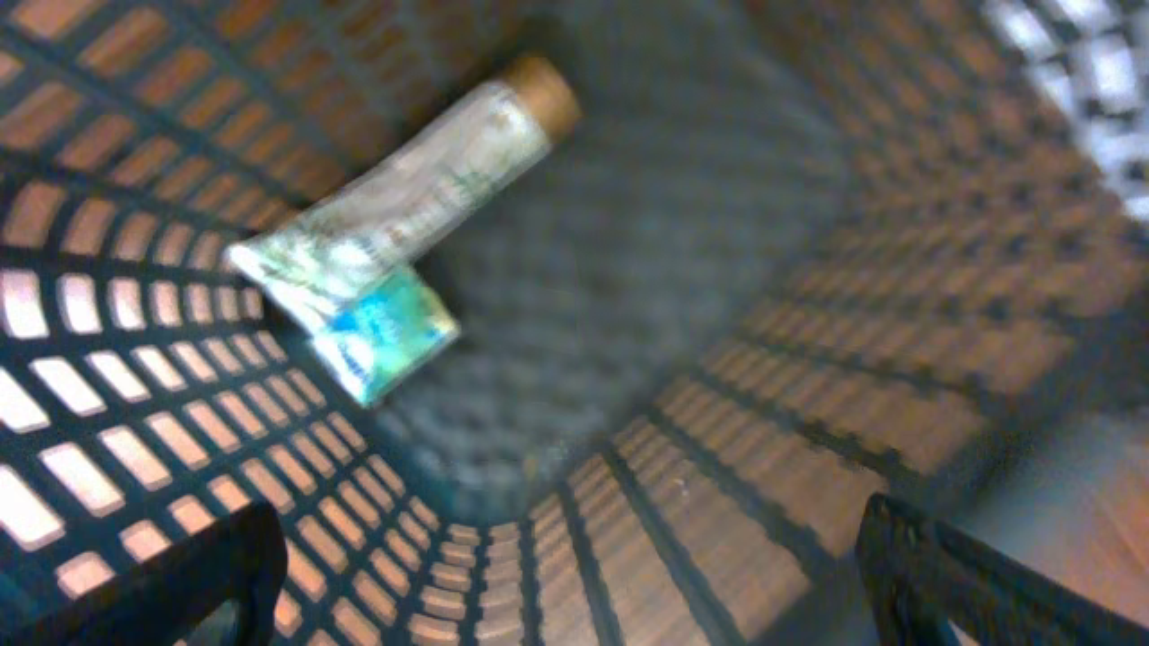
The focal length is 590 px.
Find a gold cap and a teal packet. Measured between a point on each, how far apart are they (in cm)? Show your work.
Gold cap: pixel (532, 78), depth ~ 33.1 cm
Teal packet: pixel (397, 329), depth ~ 33.9 cm
Offset in the image plane ~ 16.4 cm
Depth offset = 33.9 - 33.1 = 0.8 cm
Distance = sqrt(offset in the image plane**2 + depth offset**2) = sqrt(16.4**2 + 0.8**2) = 16.4 cm
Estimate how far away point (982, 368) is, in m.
0.19
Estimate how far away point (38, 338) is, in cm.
21.0
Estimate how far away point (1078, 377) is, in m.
0.16
